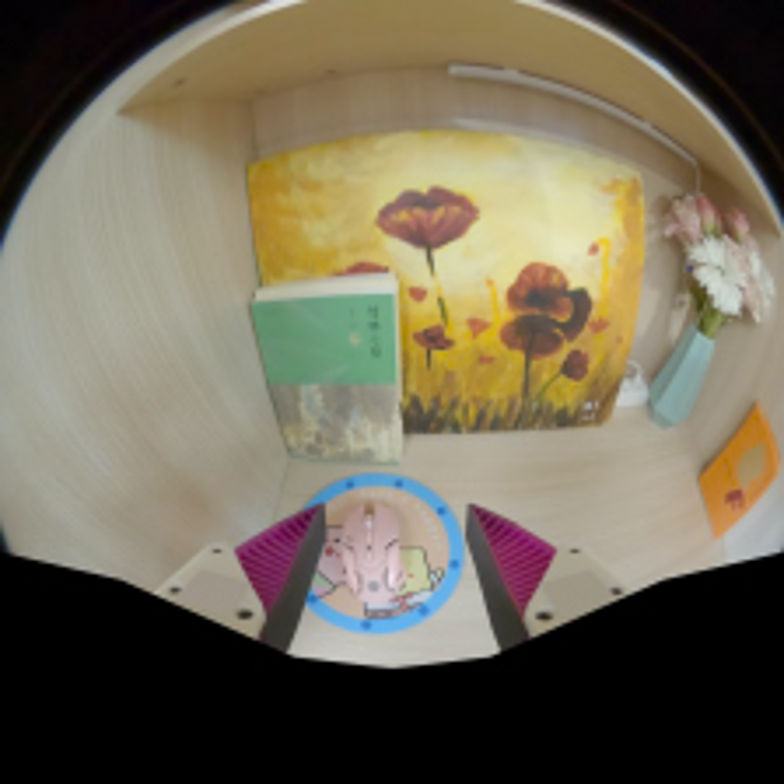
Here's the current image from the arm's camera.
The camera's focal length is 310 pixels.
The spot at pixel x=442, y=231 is 0.276 metres above the shelf.
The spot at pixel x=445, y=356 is 0.127 metres above the shelf.
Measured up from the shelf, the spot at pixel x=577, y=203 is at 0.323 metres.
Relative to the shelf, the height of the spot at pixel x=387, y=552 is 0.037 metres.
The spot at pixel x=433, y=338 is 0.151 metres above the shelf.
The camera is 0.364 metres above the shelf.
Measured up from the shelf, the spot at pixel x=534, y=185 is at 0.336 metres.
